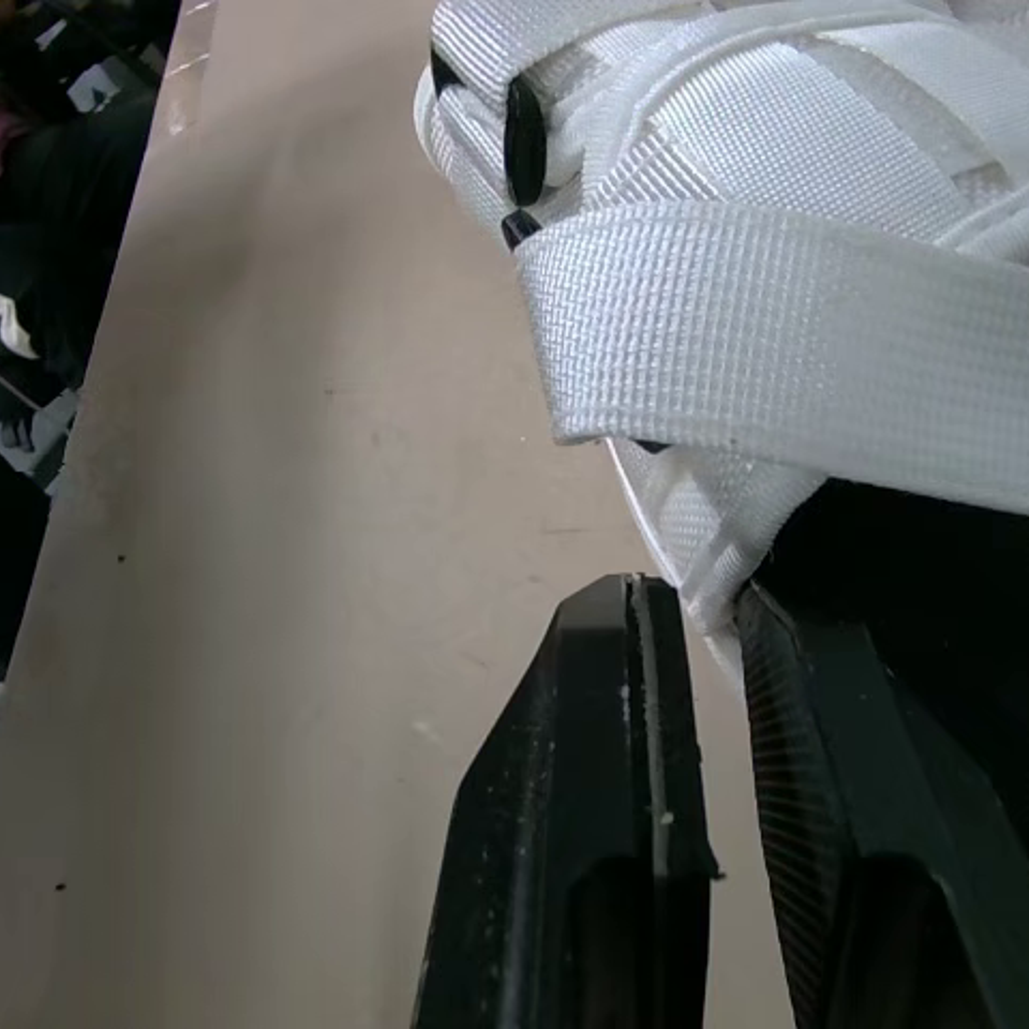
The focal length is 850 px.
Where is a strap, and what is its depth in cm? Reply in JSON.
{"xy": [845, 352], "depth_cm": 7.5}
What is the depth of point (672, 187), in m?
0.088
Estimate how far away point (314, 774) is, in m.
0.136
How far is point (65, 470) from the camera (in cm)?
21.7
